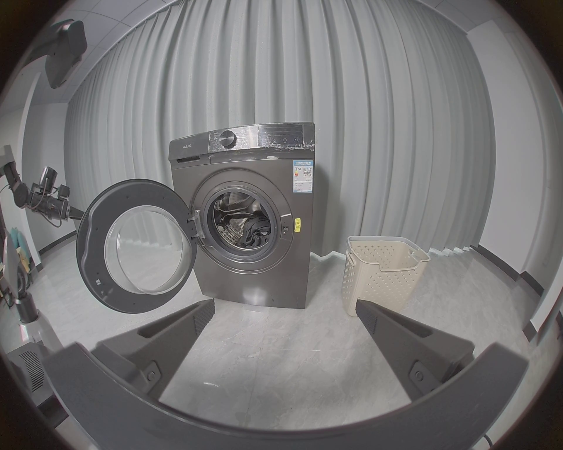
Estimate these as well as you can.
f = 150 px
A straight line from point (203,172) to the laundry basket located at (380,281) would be 853 mm long.
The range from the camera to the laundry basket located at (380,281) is 560 mm.
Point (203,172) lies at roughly 533 mm from the camera.
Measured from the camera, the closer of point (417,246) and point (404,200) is point (417,246).
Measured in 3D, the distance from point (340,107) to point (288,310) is 1291 mm.
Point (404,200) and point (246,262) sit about 1201 mm from each other.
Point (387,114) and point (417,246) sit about 888 mm from each other.
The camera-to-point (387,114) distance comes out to 778 mm.
